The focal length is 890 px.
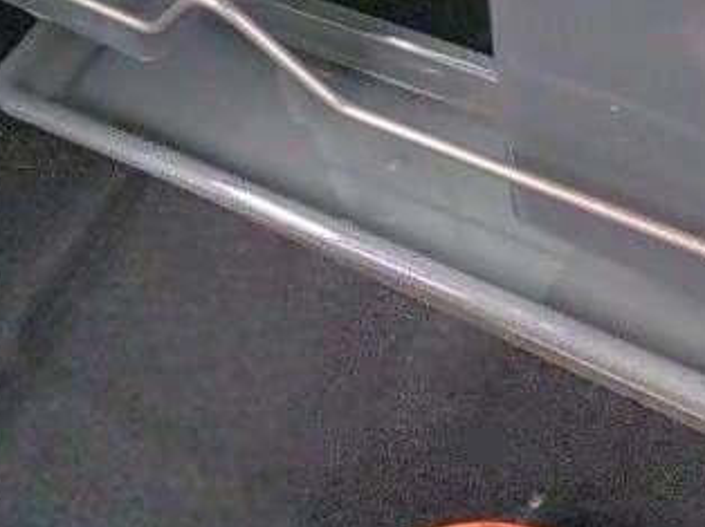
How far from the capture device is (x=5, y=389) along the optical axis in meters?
0.25

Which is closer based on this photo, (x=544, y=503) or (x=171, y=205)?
(x=544, y=503)

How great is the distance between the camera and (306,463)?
0.724 feet

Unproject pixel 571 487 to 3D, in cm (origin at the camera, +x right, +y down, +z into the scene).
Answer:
(5.2, 5.3, 20.5)

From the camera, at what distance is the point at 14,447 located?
238 mm

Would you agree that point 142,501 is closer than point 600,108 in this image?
No

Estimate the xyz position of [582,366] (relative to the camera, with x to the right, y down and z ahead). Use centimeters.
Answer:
(5.7, 2.5, 21.3)

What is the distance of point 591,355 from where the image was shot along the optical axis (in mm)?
200

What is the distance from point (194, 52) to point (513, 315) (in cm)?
13.0

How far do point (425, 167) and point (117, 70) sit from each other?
0.10m

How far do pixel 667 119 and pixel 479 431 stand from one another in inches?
4.14

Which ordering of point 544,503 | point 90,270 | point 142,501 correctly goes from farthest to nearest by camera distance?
point 90,270
point 142,501
point 544,503

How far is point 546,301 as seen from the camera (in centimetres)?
21.0

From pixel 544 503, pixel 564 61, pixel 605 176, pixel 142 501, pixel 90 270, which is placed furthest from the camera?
pixel 90 270

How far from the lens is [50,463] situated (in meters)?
0.23

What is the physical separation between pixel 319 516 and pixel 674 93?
0.14 metres

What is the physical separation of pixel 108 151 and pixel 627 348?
150 mm

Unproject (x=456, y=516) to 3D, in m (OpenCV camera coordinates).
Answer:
(0.025, 0.061, 0.209)

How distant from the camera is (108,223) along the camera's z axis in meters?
0.26

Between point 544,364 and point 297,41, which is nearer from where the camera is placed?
point 544,364

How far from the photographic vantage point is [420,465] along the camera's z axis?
215mm

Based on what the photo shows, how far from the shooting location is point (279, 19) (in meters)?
0.26

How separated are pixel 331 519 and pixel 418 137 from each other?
103 millimetres
